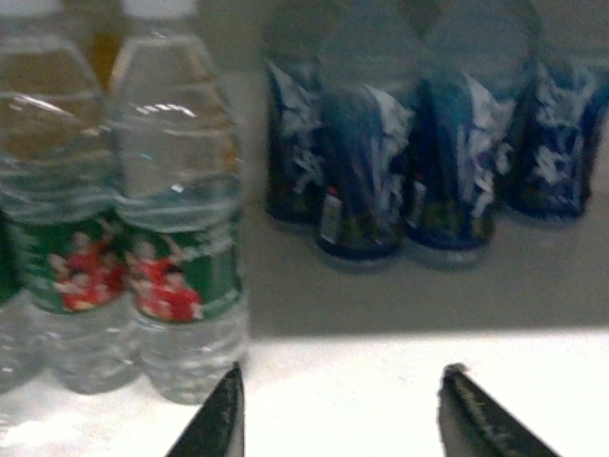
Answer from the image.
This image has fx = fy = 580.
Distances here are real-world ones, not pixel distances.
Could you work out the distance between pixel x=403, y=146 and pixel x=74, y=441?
283 mm
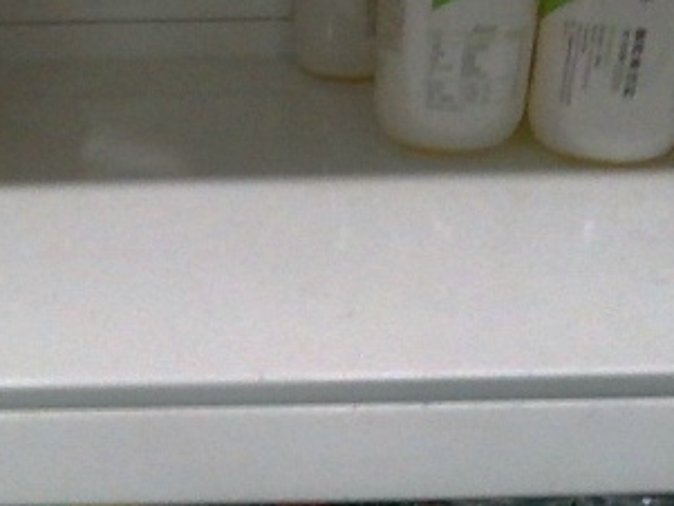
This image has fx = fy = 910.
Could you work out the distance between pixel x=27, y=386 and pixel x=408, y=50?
219 mm
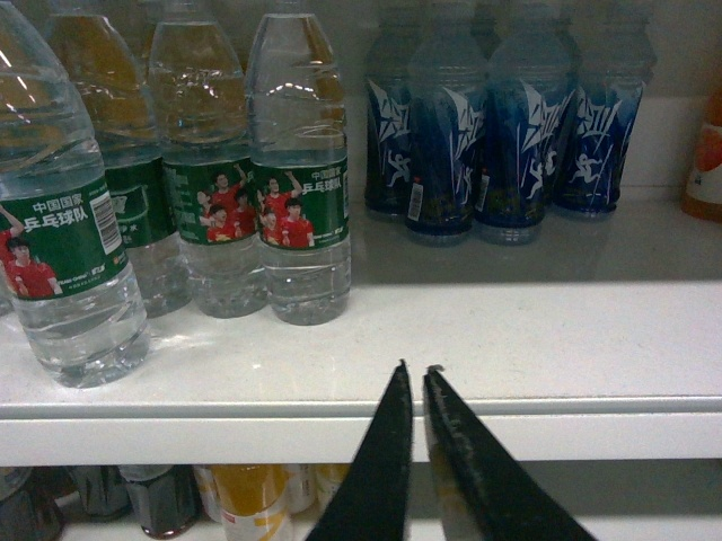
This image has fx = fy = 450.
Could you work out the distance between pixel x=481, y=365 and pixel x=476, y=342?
25 mm
